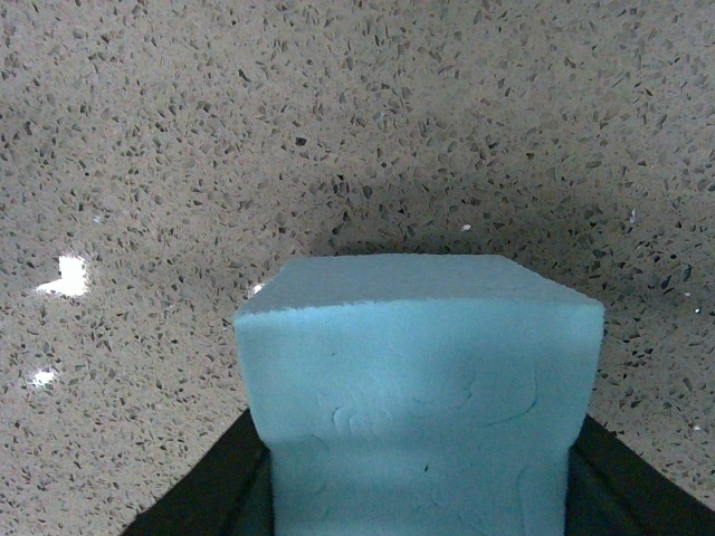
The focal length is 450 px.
By my estimate, the spot at (665,393) is 12.5 cm from the camera.
From where the picture was taken, the spot at (631,403) is about 12.7 cm away.
The distance separating the spot at (488,380) and the spot at (180,151) is roughly 10.9 cm.
The spot at (488,380) sits 6.8 cm from the camera.
